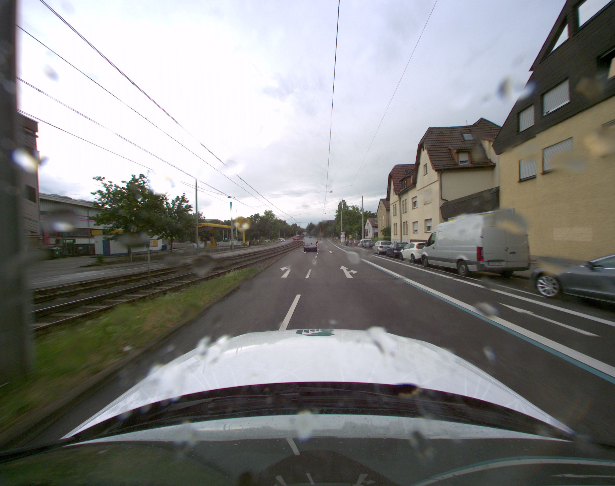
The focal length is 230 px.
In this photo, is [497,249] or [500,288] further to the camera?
[497,249]

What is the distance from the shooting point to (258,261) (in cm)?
1848

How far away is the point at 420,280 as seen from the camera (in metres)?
9.02

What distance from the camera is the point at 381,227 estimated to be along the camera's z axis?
58534 mm

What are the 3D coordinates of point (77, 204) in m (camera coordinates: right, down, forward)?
(-46.54, -7.30, 45.72)

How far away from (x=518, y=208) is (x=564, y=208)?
2.97 m

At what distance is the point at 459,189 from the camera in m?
22.6

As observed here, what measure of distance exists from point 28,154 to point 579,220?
55.6 ft

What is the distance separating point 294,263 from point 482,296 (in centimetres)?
1214

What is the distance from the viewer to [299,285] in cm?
823

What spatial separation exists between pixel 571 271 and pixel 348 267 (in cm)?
888

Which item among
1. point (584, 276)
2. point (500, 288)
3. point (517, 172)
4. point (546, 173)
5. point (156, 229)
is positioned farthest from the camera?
point (156, 229)

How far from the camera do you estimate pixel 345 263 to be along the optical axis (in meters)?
16.0

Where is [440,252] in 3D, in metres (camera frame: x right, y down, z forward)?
(6.73, 0.56, 12.06)

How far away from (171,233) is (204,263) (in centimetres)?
1664

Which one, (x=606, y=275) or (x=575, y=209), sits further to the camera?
(x=575, y=209)

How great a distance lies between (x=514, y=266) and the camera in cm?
886

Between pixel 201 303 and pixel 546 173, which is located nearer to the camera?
pixel 201 303

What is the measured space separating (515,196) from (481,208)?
9.82 feet

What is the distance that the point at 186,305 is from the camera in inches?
199

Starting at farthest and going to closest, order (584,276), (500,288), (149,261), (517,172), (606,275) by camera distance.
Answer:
(517,172) → (149,261) → (500,288) → (584,276) → (606,275)

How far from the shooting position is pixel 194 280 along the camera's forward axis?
920 centimetres

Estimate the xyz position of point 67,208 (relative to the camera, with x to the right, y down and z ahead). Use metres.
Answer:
(-44.53, -5.93, 41.90)
